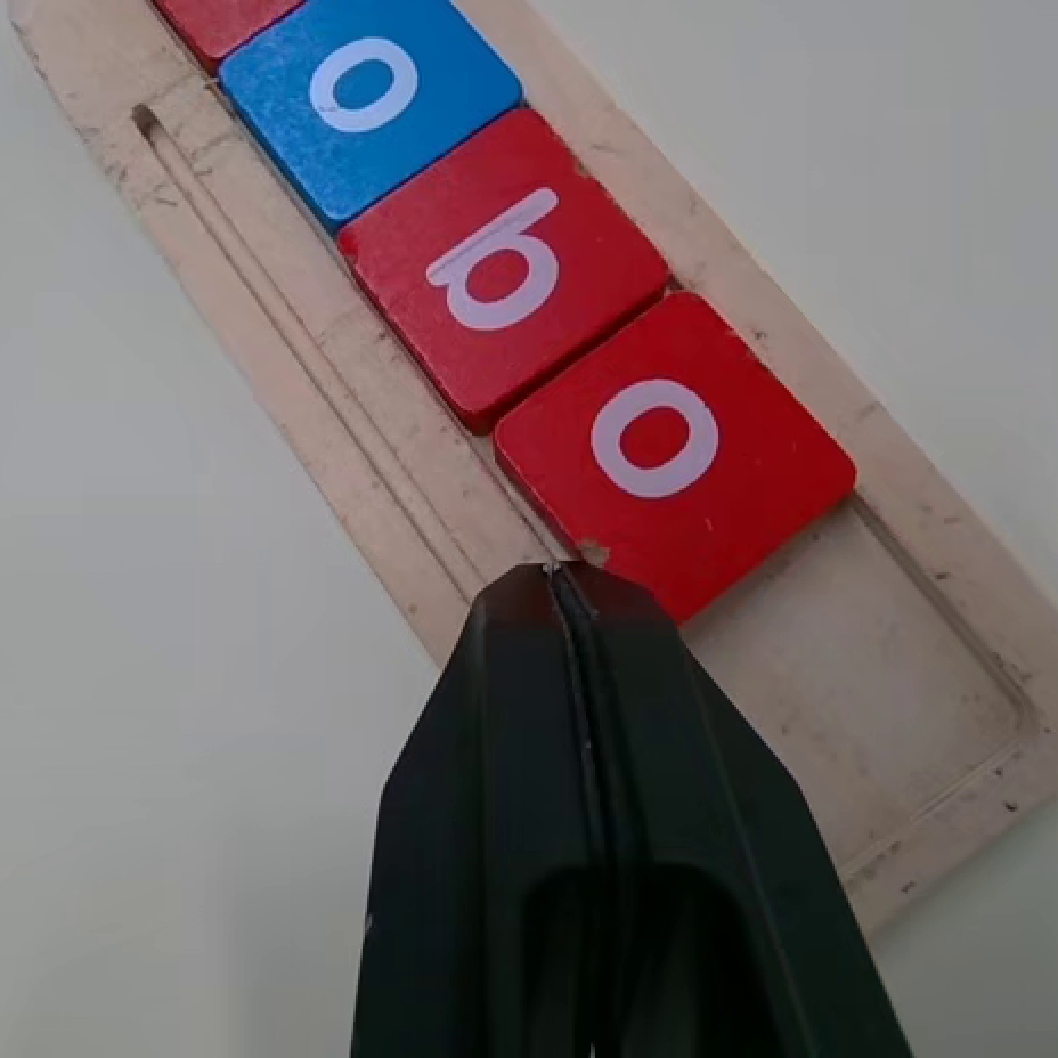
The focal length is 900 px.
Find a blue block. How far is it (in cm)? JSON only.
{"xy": [372, 78], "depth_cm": 12.6}
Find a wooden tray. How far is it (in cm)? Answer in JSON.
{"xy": [931, 698], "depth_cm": 11.1}
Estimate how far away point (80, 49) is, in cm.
14.4
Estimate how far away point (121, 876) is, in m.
0.133
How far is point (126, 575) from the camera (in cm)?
13.8
